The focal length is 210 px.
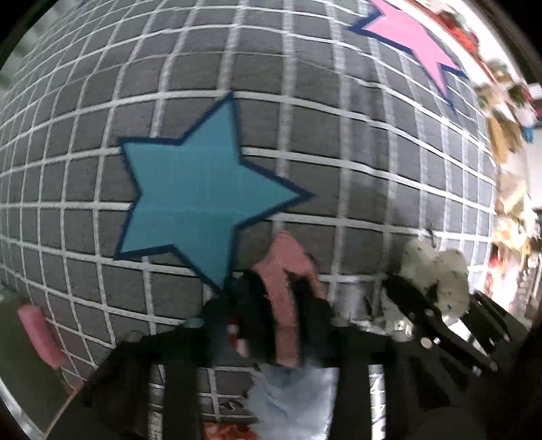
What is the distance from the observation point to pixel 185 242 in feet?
0.337

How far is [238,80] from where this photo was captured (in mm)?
95

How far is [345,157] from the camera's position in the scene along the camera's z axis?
0.354 feet

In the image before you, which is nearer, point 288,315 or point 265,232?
point 288,315

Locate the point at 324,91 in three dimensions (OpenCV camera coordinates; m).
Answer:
(0.035, -0.085, 0.102)

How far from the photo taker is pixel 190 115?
0.311 feet

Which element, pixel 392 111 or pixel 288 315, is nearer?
pixel 288 315

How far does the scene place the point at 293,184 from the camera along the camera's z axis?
106 millimetres

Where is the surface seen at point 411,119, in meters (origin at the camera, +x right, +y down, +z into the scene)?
(0.108, -0.083, 0.110)

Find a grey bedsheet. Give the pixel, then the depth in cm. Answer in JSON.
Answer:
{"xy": [305, 112], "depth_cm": 10.2}

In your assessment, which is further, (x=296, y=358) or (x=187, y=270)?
(x=187, y=270)

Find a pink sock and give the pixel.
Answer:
(288, 271)

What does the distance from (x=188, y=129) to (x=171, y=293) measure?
90 millimetres

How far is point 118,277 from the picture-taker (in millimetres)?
99

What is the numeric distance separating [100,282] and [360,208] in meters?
0.166

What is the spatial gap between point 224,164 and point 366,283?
109 mm

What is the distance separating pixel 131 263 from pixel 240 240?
0.212ft

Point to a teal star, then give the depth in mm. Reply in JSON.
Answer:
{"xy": [200, 200], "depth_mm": 101}

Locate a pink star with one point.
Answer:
[413, 44]

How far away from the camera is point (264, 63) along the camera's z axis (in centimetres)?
9.5

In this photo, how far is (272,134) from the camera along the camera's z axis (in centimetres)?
10.2

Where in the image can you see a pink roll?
[37, 335]
